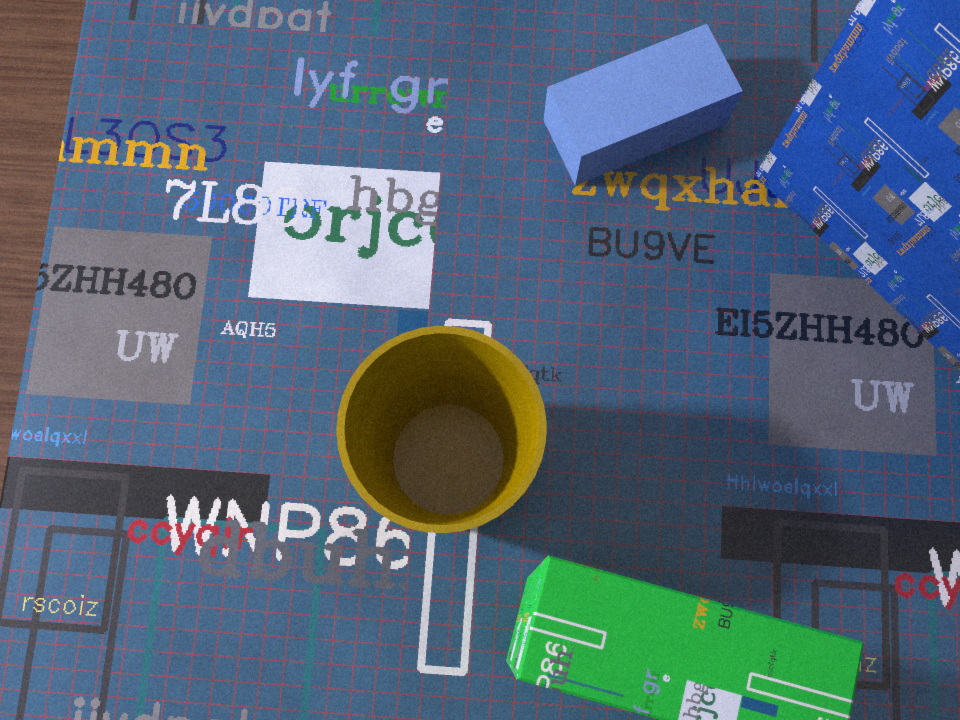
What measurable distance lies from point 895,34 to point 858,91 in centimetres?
4.1

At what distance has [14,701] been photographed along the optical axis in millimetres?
475

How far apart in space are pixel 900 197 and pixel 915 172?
0.069 feet

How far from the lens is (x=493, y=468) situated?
0.494 metres

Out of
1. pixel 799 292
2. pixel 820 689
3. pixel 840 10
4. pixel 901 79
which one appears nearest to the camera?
pixel 820 689

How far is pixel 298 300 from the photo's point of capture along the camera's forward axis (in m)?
0.517

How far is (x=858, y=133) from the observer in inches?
17.24

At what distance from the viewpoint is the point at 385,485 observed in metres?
0.458

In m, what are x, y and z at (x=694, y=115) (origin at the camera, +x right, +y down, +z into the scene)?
(0.099, -0.113, 0.508)

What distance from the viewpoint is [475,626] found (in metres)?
0.482

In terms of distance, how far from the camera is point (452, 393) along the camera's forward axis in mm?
486

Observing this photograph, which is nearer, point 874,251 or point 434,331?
point 434,331

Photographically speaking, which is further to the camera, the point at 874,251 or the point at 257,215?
the point at 257,215

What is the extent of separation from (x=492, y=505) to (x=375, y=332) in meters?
0.121

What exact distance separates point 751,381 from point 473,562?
153 millimetres

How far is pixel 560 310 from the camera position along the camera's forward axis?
1.691ft

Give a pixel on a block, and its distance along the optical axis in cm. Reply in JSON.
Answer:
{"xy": [641, 104], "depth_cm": 50.3}

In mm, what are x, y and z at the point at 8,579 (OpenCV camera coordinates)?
(-210, 98, 487)
